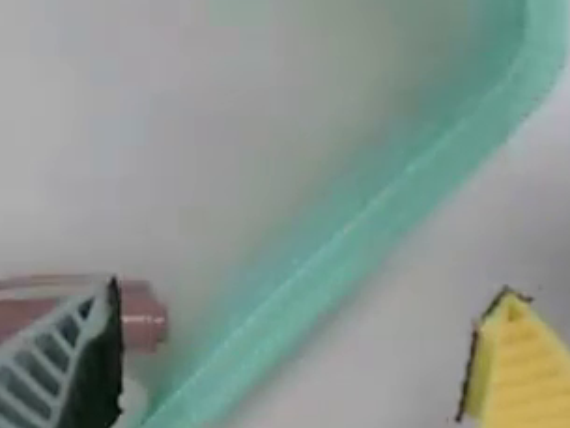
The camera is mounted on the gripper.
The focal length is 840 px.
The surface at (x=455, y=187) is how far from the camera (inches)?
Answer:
That's 6.9 inches.
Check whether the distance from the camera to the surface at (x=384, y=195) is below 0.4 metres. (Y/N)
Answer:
Y.
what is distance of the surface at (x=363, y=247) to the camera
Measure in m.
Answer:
That's 0.177 metres.
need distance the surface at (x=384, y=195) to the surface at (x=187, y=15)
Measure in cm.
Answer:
Around 5.3 centimetres.
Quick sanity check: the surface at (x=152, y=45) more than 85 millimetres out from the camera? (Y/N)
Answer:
Y.
